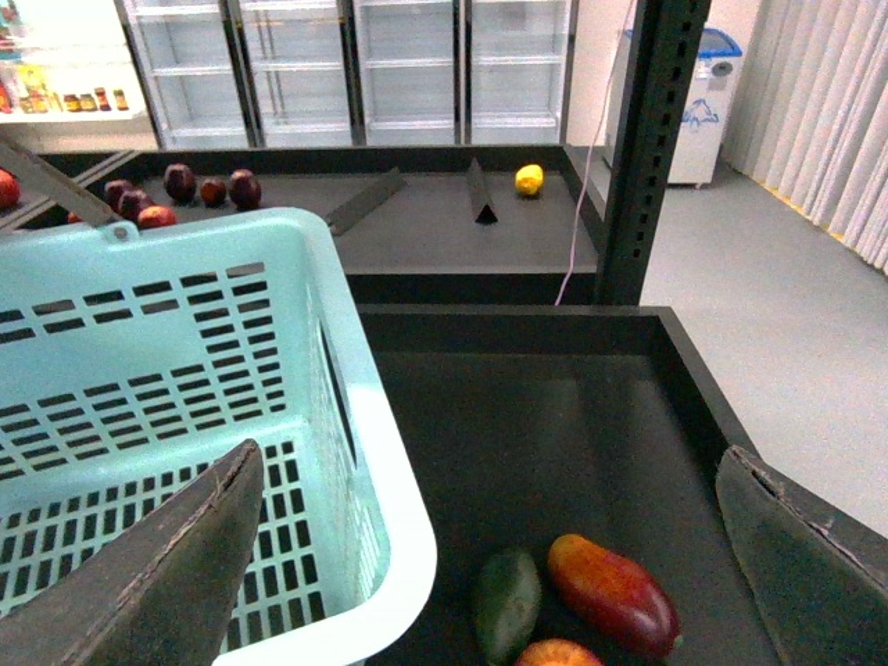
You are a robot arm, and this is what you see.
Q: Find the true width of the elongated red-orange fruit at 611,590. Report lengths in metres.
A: 0.062
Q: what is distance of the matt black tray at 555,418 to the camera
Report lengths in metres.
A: 0.717
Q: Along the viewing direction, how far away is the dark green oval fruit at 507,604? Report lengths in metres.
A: 0.459
